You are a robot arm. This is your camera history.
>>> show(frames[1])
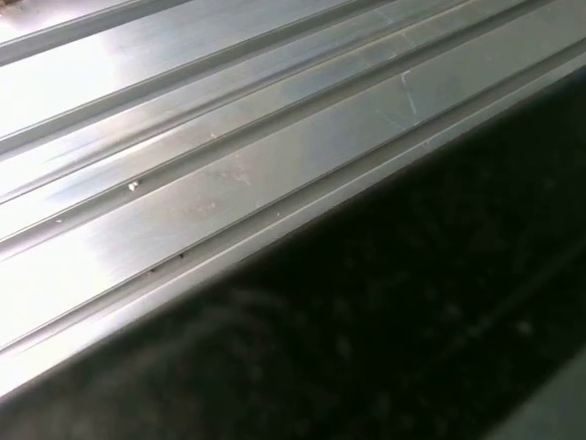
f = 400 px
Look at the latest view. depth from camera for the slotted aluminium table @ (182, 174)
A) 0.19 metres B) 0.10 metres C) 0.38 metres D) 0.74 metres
A
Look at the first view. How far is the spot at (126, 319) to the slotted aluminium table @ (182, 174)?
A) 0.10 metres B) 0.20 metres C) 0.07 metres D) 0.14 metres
C
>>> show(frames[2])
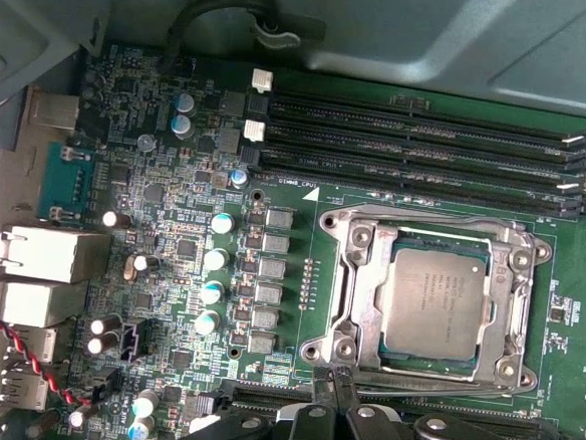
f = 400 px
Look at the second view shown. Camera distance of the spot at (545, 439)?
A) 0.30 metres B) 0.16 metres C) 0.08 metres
B
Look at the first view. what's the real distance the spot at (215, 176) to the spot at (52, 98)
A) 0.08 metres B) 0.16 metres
A
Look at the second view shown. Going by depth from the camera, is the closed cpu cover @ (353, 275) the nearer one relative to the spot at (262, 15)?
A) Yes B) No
B
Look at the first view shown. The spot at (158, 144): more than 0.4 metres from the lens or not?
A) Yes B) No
B
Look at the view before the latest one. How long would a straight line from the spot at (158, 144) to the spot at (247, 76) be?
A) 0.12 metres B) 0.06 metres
B
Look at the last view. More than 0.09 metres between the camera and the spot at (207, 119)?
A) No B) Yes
B
